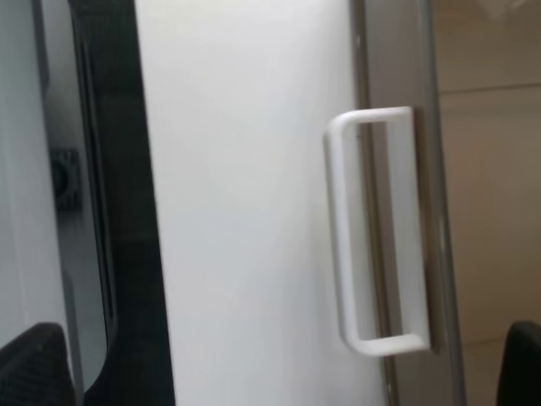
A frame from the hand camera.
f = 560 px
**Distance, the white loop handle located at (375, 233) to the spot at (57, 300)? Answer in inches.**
I get 10.5 in.

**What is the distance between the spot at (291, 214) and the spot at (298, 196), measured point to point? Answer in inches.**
Straight line: 0.4 in.

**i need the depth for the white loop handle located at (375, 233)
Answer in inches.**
Around 11.0 in.

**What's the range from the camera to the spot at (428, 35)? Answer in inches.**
8.2 in from the camera.

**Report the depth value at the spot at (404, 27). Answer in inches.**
The depth is 8.8 in.

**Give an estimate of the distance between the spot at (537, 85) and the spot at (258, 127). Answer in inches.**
Approximately 6.1 in.

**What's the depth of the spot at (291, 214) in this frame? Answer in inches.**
Estimated at 11.5 in.

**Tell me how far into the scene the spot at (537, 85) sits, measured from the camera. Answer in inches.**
Its depth is about 12.2 in.

